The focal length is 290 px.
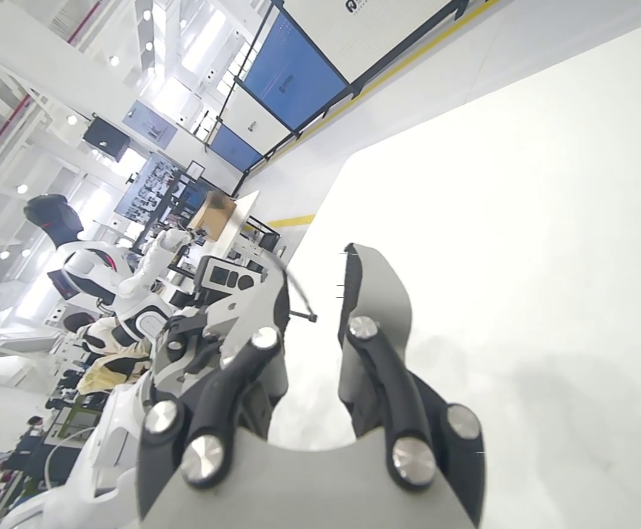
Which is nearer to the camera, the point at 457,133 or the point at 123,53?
the point at 457,133

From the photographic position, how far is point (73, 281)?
1.367m

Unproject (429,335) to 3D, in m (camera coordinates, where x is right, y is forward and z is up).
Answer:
(0.119, 0.297, -0.077)

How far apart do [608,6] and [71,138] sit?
6.113 metres

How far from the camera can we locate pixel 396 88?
2.128 meters

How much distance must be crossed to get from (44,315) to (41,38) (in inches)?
146.51

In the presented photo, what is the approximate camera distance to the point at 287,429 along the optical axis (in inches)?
15.31

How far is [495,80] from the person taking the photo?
53.45 inches

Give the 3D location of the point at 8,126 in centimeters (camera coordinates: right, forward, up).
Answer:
(-433.1, 375.9, 191.6)

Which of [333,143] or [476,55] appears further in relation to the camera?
[333,143]

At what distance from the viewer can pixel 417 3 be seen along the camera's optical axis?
201.6cm

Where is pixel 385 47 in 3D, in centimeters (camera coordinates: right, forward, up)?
(55.6, 237.3, 182.9)

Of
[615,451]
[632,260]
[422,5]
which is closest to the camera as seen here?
[615,451]

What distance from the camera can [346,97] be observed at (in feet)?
9.682

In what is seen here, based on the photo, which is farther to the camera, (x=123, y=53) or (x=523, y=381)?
(x=123, y=53)

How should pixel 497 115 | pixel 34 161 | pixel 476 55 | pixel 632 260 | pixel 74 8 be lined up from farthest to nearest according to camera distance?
pixel 34 161, pixel 74 8, pixel 476 55, pixel 497 115, pixel 632 260

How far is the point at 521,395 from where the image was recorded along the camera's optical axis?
213mm

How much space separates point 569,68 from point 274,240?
1998 mm

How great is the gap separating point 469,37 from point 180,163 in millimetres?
4391

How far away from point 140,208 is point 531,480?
517.3cm

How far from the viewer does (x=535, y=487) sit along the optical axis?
18.2cm

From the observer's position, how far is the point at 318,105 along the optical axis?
3.239 m

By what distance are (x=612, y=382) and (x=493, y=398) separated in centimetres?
7.4
